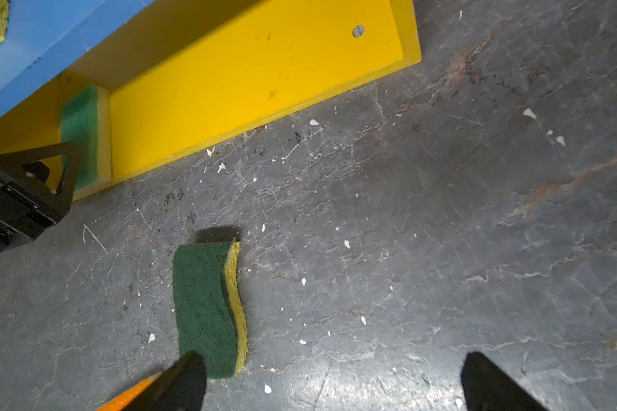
Q: The blue board seen at (x=70, y=2) — how much sideways and how much up or down to line up?
A: left: 0.135 m, up: 0.113 m
Q: Can you tell me the distance from the gripper's fingers to the dark-green sponge seen at (x=209, y=307)?
A: 0.190 m
Q: Compute the distance along the gripper's forward axis from the finger tips to the blue board seen at (x=70, y=2).
A: 0.113 m
